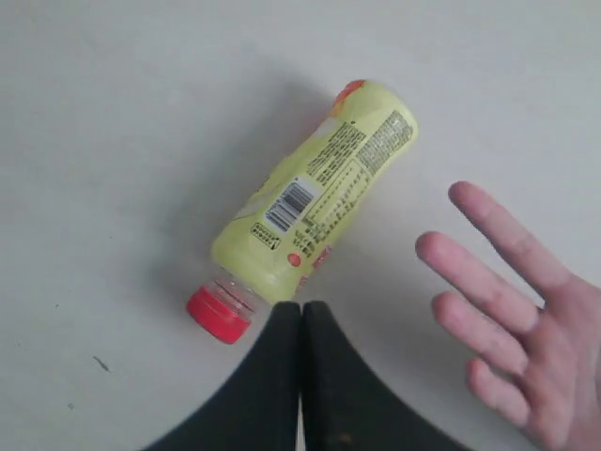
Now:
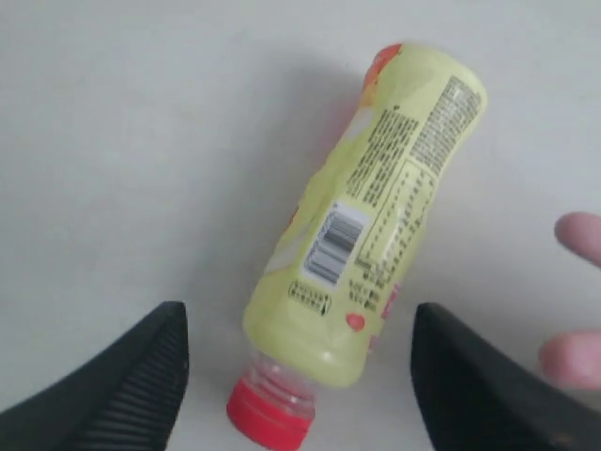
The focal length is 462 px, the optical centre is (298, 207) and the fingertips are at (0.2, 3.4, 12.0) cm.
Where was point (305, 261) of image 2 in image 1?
[267, 211]
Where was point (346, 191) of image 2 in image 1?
[306, 171]
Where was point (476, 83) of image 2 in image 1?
[411, 118]
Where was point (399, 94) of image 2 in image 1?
[356, 114]
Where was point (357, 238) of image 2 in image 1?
[307, 203]
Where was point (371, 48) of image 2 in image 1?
[345, 79]
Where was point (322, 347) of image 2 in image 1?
[268, 271]
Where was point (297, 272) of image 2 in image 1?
[260, 218]
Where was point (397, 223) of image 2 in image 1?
[337, 200]
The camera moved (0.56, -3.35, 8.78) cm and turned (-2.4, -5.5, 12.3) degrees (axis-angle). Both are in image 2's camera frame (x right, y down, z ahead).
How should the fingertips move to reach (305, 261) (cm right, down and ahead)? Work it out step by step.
Same point in image 1: (267, 211)
Lens distortion: small
Corrected for the turn = (267, 211) rotated by (2.4, 5.5, -12.3) degrees = (311, 194)
Disparity in y = 194 - 261 = -67 px
Pixels from centre = 194 - 207 = -13 px
Depth = (focal length × move down - pixels from centre × move ahead) / disparity = (462 × (-3.35) - (-13) × 8.78) / (-67) = (-1547.7 - (-114.14)) / (-67) = -1433.56 / (-67) = 21.4 cm
Right of the camera = (x - centre x) × depth / focal length = (305 - 298) × 21.4 / 462 = 0.3 cm
Down from the camera = (y - centre y) × depth / focal length = (261 - 207) × 21.4 / 462 = 2.5 cm
Offset = (right, down, depth) - fingertips = (0.3, 2.5, 21.4) - (0.2, 3.4, 12.0) = (0.1, -0.9, 9.4) cm
Between the fingers? no
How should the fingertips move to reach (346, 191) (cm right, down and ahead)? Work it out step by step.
Same point in image 1: (306, 171)
Lens distortion: small
Corrected for the turn = (306, 171) rotated by (2.4, 5.5, -12.3) degrees = (340, 146)
Disparity in y = 146 - 191 = -45 px
Pixels from centre = 146 - 207 = -61 px
Depth = (focal length × move down - pixels from centre × move ahead) / disparity = (462 × (-3.35) - (-61) × 8.78) / (-45) = (-1547.7 - (-535.58)) / (-45) = -1012.12 / (-45) = 22.5 cm
Right of the camera = (x - centre x) × depth / focal length = (346 - 298) × 22.5 / 462 = 2.3 cm
Down from the camera = (y - centre y) × depth / focal length = (191 - 207) × 22.5 / 462 = -0.8 cm
Offset = (right, down, depth) - fingertips = (2.3, -0.8, 22.5) - (0.2, 3.4, 12.0) = (2.1, -4.2, 10.5) cm
Between the fingers? no
